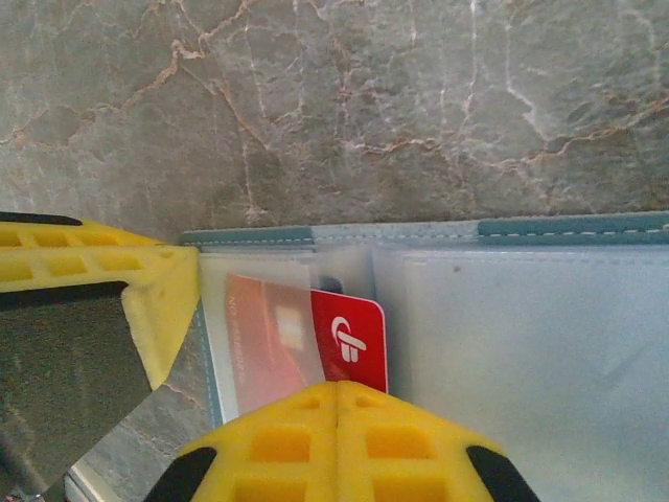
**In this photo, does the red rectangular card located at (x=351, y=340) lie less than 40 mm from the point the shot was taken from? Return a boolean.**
false

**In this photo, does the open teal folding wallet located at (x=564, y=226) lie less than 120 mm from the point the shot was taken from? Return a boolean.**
true

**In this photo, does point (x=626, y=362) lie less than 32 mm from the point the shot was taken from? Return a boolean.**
false

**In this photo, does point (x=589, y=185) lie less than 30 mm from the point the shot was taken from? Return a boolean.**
false

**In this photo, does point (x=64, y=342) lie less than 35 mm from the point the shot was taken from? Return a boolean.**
false

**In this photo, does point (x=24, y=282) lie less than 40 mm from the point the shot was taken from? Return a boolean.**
false

